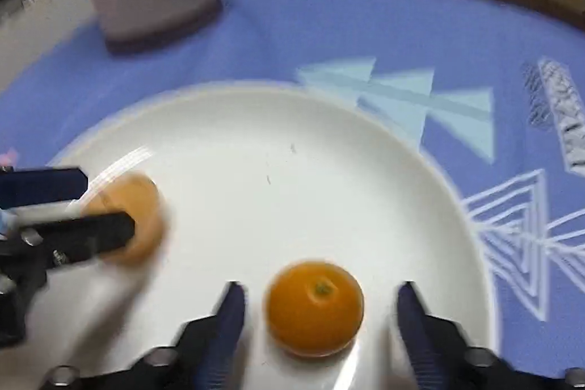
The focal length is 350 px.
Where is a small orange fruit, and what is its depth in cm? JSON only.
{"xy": [314, 302], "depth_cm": 11.2}
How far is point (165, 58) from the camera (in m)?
0.316
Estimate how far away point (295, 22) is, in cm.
33.6
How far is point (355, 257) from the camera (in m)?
0.166
